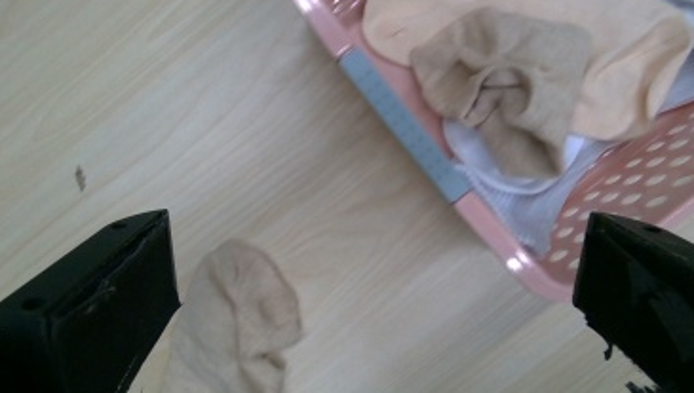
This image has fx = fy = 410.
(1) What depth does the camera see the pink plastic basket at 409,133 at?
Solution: 178 mm.
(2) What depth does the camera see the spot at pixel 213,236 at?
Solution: 262 mm.
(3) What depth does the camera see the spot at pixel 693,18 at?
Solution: 227 mm.
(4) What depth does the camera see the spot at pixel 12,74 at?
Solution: 261 mm.
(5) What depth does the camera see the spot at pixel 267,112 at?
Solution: 261 mm.
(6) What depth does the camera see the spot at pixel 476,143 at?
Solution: 241 mm.
